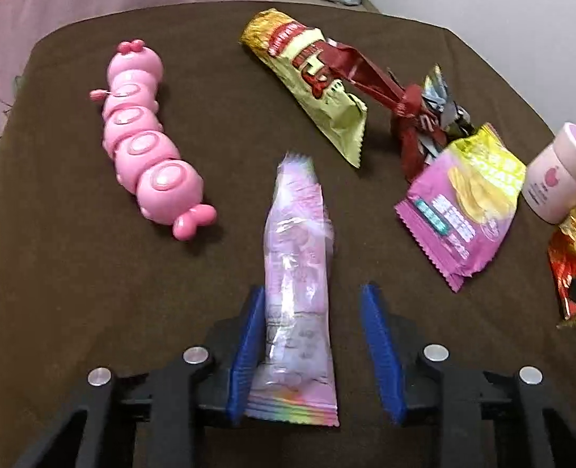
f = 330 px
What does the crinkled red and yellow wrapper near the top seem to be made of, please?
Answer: Shiny plastic or foil film.
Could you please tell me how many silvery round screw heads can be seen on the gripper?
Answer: Four screw heads.
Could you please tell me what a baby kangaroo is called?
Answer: A joey.
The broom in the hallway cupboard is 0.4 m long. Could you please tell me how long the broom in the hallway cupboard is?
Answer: It is 0.4 m long.
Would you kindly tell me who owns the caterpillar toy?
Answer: I'm sorry, but I can't tell from the photo who owns the caterpillar toy.
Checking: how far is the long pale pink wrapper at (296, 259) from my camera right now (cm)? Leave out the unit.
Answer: 12.0
